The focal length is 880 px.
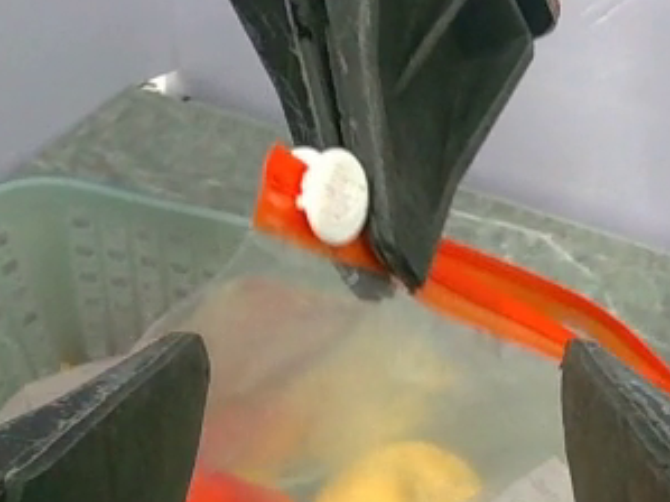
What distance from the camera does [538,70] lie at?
2.694 ft

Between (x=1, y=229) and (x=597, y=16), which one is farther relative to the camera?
(x=597, y=16)

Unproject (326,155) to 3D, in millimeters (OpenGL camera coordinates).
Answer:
(-1, 15, -144)

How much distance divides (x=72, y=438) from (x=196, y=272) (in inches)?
19.68

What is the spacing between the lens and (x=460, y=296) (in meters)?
0.176

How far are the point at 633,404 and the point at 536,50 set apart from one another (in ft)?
2.429

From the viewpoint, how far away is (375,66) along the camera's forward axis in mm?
156

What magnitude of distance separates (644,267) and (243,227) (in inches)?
16.65

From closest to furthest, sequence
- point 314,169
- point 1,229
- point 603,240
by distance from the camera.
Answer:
point 314,169, point 1,229, point 603,240

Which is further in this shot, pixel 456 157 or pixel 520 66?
pixel 520 66

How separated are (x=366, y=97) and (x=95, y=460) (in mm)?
79

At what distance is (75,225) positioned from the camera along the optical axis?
23.46 inches

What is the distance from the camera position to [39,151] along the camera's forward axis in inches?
35.21

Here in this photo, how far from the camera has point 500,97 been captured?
18.6cm

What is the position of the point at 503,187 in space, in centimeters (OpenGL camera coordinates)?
(17.8, 6.7, -91.6)

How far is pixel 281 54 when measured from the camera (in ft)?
0.542

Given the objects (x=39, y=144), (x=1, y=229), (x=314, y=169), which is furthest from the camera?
(x=39, y=144)

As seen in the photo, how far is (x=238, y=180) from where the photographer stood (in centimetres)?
87.6

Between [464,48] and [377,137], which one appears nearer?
[377,137]

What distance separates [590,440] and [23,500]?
3.09 inches

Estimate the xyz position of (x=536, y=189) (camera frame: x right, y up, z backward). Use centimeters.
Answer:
(21.0, 6.4, -89.9)

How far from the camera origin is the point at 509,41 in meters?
0.195

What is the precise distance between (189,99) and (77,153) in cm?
14.7
